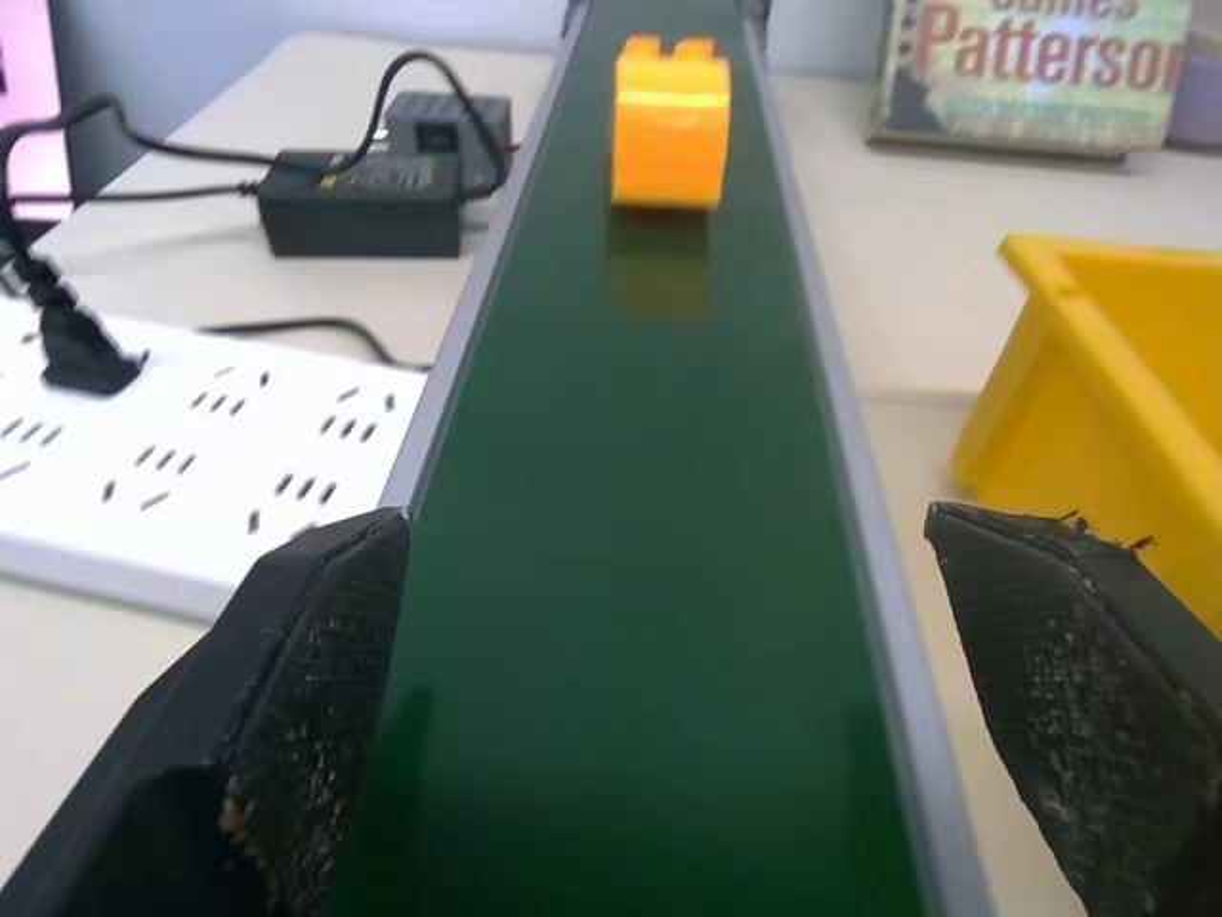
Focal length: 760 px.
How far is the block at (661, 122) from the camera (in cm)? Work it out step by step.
Actual size ≈ 3.5 cm
Edges: (614, 120), (730, 127)
Apparent size = √((730 − 614)² + (127 − 120)²) = 116 px
Distance = focal length × actual size / apparent size = 760 × 3.5 / 116 = 22.9 cm
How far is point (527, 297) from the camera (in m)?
0.214
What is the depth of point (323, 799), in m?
0.070
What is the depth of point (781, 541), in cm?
14.6
